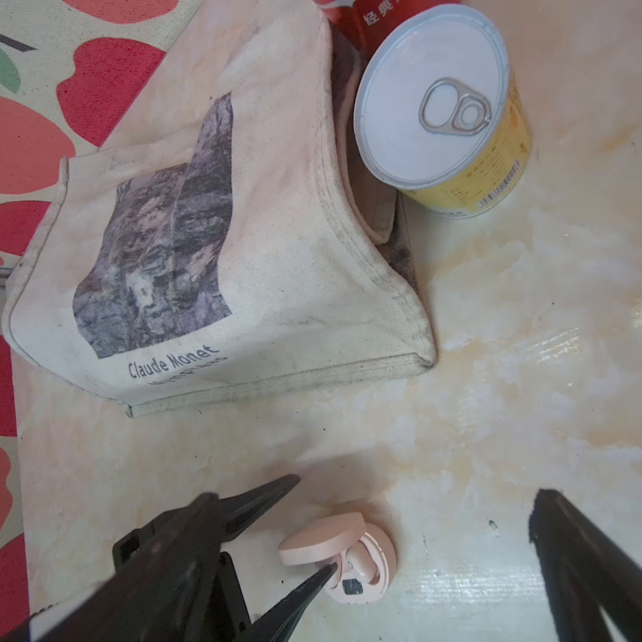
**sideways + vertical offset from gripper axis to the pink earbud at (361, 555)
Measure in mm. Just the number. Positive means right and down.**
-9, +132

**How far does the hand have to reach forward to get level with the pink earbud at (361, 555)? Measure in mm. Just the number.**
69

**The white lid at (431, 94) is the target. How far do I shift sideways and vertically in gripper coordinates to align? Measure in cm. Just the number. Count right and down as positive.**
+2.4, -9.6

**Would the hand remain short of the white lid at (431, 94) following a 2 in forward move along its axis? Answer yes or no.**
yes

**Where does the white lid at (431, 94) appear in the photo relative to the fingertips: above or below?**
above

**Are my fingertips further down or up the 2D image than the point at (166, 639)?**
up

